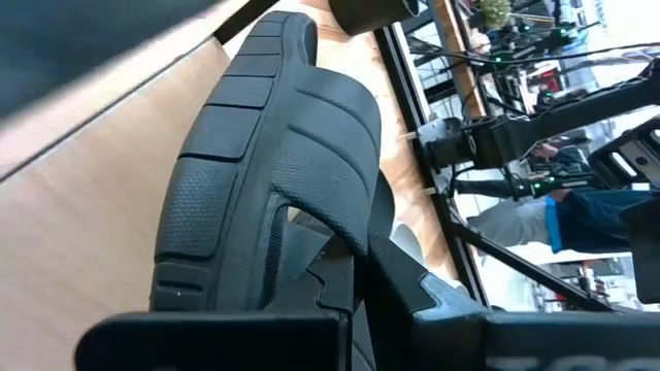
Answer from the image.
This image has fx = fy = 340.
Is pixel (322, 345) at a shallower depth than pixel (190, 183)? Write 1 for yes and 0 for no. 1
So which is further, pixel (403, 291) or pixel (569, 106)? Pixel (569, 106).
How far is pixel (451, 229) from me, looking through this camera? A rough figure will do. 25 inches.
